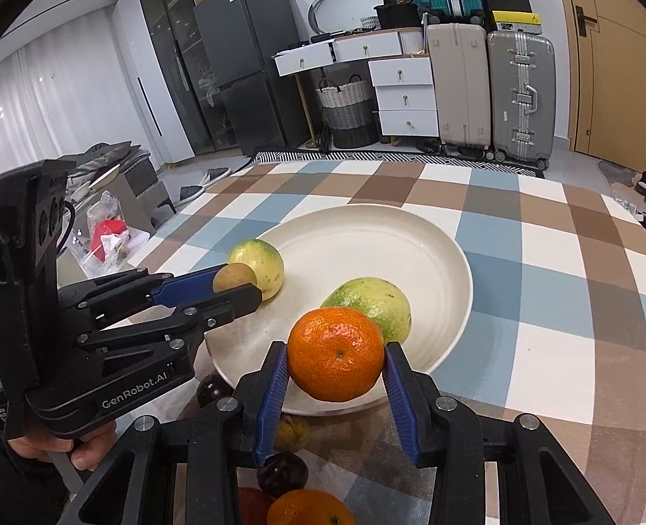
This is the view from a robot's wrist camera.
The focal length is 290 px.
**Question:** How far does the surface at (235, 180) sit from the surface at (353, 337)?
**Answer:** 46.1 cm

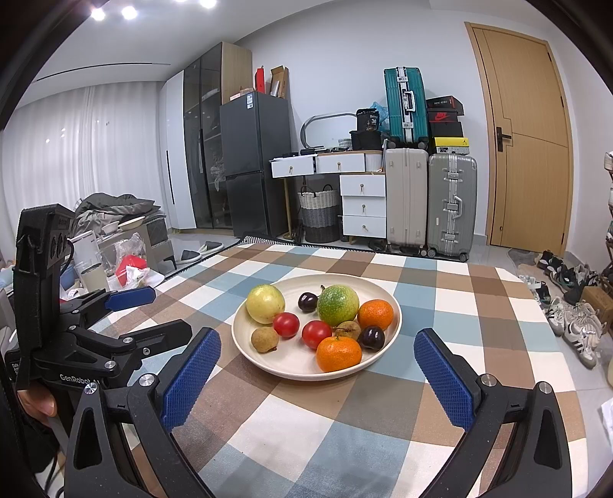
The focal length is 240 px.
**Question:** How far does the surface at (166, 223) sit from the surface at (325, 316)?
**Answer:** 368.5 cm

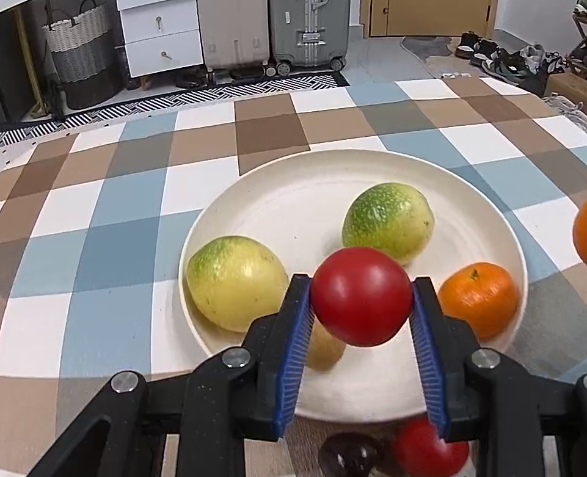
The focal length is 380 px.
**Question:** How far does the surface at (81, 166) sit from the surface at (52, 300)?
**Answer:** 16.5 cm

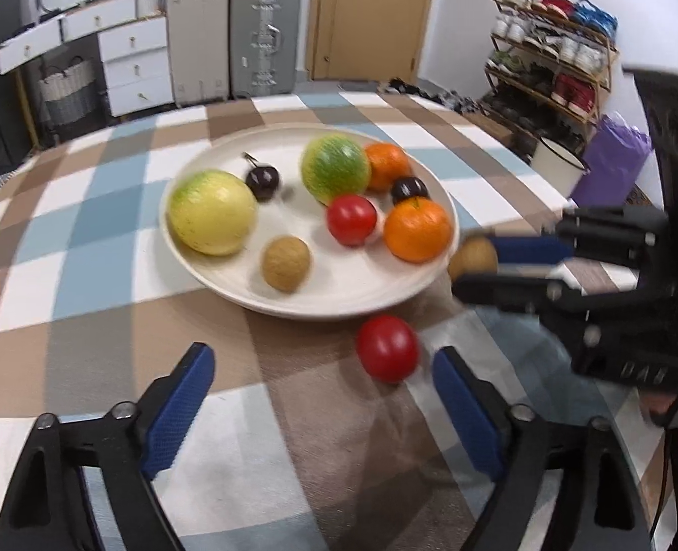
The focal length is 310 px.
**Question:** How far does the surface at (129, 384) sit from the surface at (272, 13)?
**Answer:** 158.9 cm

